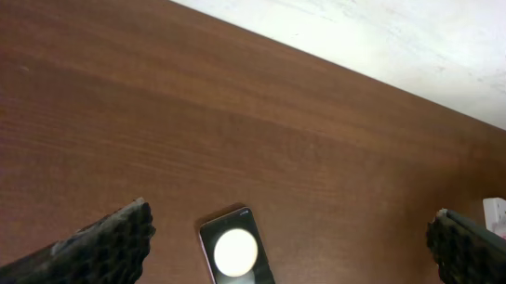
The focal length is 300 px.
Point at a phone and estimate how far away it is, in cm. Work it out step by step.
Location: (229, 234)
Edges: (207, 262), (263, 244)
Size in pixels = sqrt((263 - 207)^2 + (262 - 244)^2) = 59 px
Physical size: about 7.3 cm
Distance = focal length * physical size / size in pixels = 300 * 7.3 / 59 = 37.1 cm
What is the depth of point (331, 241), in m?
0.45
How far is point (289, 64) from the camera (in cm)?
52.0
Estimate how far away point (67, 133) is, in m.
0.34
